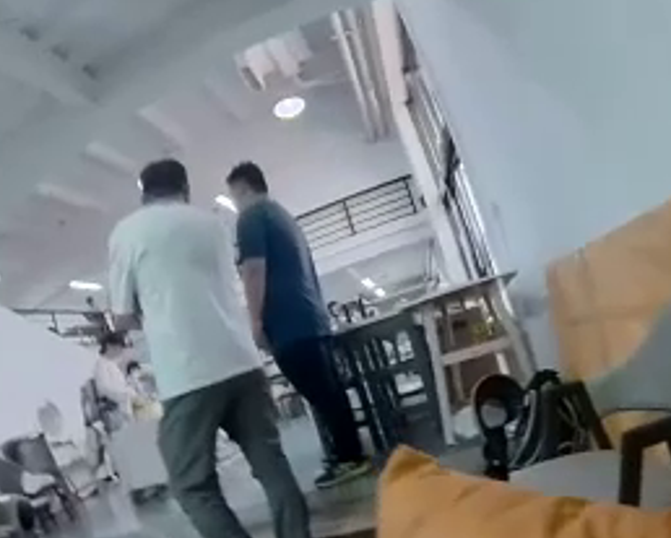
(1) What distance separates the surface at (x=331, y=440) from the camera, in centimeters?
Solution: 201.0cm
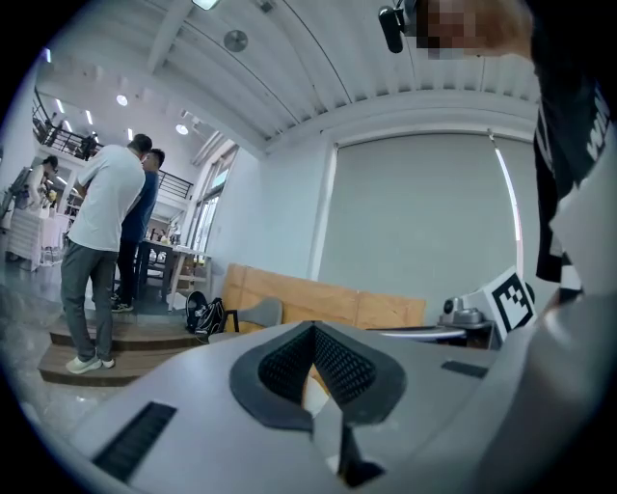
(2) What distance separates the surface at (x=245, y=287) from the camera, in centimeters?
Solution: 148.8cm
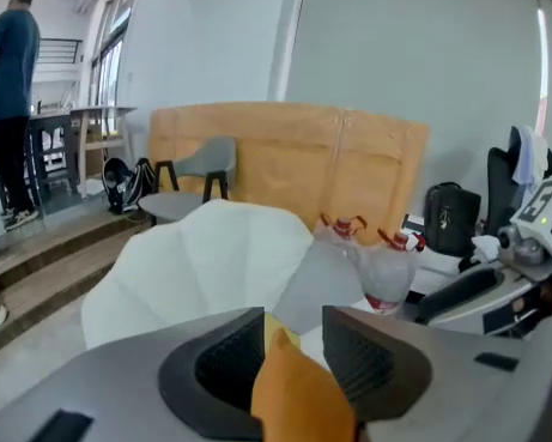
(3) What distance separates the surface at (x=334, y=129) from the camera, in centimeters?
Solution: 79.7cm
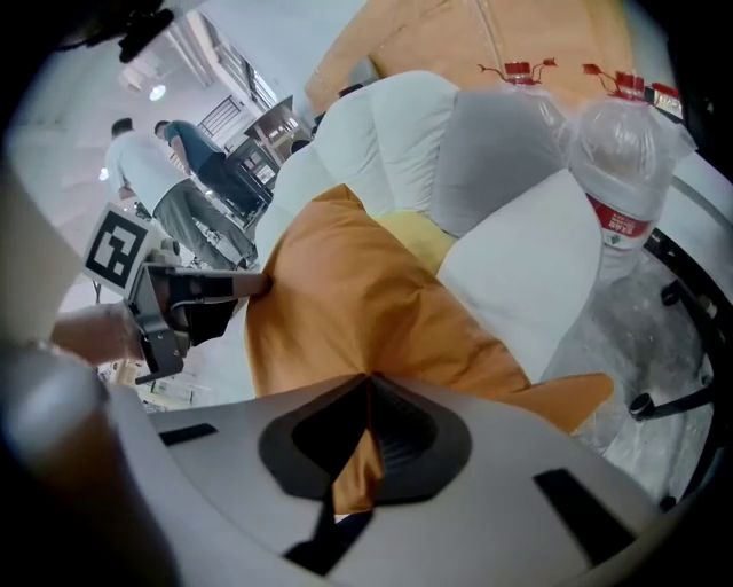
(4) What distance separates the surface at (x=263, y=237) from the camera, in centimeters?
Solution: 53.1cm
